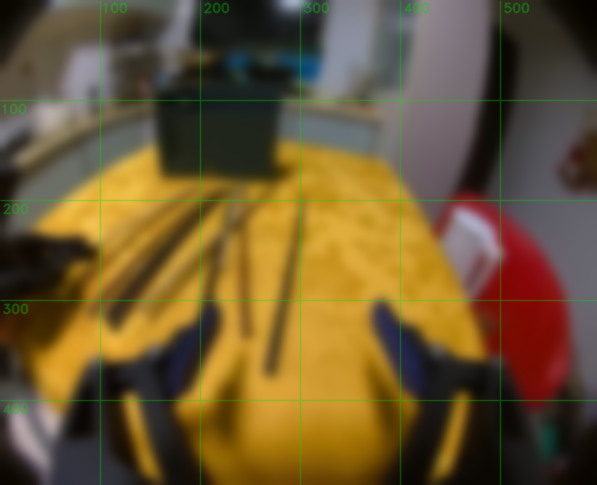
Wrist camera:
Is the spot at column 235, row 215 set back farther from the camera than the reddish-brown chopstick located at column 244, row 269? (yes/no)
Yes.
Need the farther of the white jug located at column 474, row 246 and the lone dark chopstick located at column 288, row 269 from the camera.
The white jug.
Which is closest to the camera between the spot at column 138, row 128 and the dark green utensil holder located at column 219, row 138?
The dark green utensil holder located at column 219, row 138.
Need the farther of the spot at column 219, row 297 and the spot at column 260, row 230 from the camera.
The spot at column 260, row 230.
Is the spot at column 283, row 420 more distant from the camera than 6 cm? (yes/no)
Yes.
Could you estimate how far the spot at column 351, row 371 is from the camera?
14.1 cm.
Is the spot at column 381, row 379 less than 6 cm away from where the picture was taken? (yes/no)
No.
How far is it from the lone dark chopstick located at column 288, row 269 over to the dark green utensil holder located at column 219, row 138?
23.5 cm.
